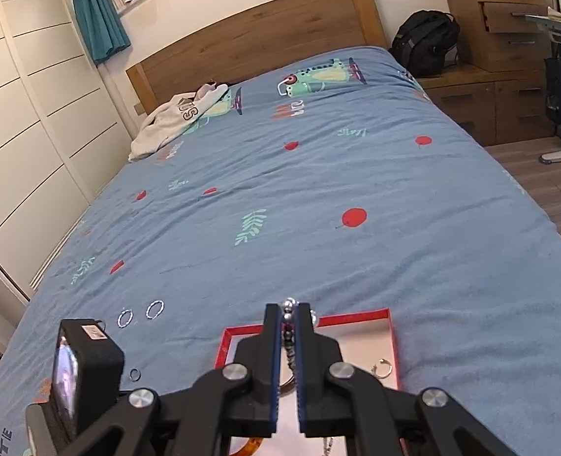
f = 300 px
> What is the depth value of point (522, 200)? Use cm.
~39.7 cm
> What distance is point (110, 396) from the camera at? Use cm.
~13.6 cm
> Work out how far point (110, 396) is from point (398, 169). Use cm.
~59.5 cm
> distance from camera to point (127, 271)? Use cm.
~62.0 cm
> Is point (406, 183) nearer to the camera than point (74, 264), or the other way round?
point (406, 183)
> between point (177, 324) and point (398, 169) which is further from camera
point (398, 169)
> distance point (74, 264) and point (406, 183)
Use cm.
~93.1 cm
